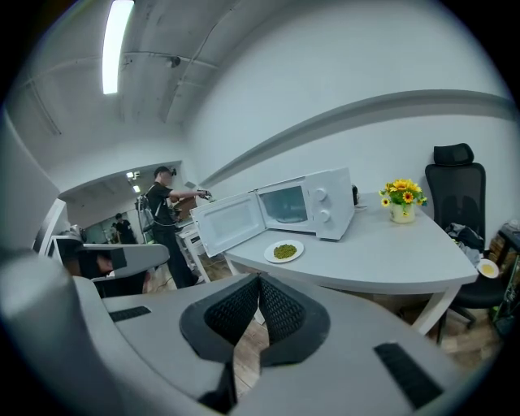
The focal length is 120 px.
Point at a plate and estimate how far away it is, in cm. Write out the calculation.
Pixel: (270, 252)
Edges: (264, 256), (303, 246)
Size in pixels = √((303 − 264)² + (256 − 246)²) = 40 px
Real size ≈ 15.2 cm
Depth = focal length × real size ÷ size in pixels = 120 × 15.2 ÷ 40 = 45.6 cm
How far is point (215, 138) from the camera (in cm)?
171.7
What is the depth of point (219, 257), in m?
2.200
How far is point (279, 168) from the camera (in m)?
1.385
